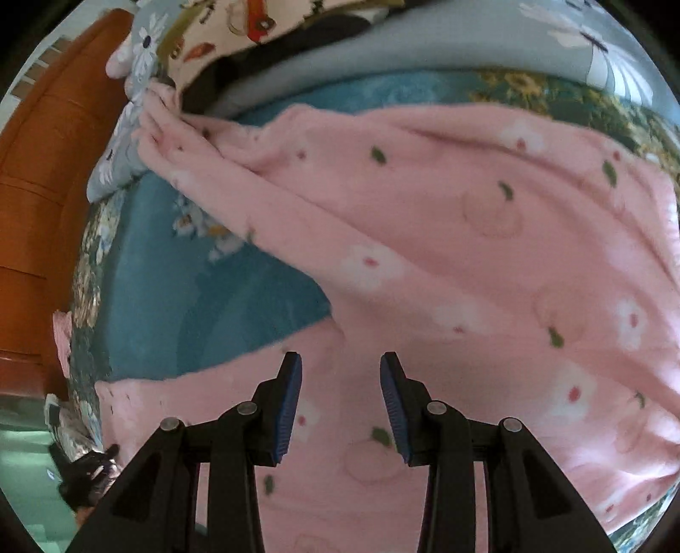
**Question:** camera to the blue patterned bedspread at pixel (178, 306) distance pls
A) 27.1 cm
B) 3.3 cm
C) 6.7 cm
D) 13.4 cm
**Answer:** A) 27.1 cm

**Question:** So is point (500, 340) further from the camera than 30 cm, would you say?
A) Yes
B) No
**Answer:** B) No

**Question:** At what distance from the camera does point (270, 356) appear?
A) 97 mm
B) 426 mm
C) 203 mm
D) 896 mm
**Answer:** C) 203 mm

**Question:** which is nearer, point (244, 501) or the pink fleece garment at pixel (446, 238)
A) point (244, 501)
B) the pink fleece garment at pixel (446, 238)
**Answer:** A) point (244, 501)

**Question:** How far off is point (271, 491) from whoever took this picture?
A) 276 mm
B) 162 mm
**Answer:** B) 162 mm

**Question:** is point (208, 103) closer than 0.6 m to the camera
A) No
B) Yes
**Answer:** B) Yes

